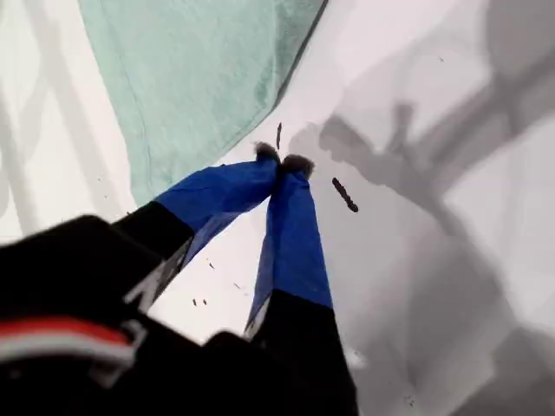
<question>Please determine whether the spot at pixel (473, 311) is closer to the camera than the spot at pixel (81, 42). True or false?</question>
<answer>true</answer>
<question>Please determine whether the spot at pixel (376, 141) is closer to the camera than the spot at pixel (479, 180). True or false?</question>
<answer>false</answer>
<question>Please determine whether the spot at pixel (156, 136) is closer to the camera than the spot at pixel (392, 114). True or false?</question>
<answer>false</answer>
<question>Could you estimate how far the spot at pixel (447, 146) is from the camera (millimeters)? Leave out the unit.</question>
<answer>152</answer>
<question>Distance, the spot at pixel (447, 146) to the spot at pixel (479, 180) (millimeters)? Leave out the unit.</question>
<answer>16</answer>
<question>How far apart are the spot at pixel (81, 42) and the spot at pixel (156, 136) in real space, point to point (millimeters)? Leave out the unit.</question>
<answer>111</answer>
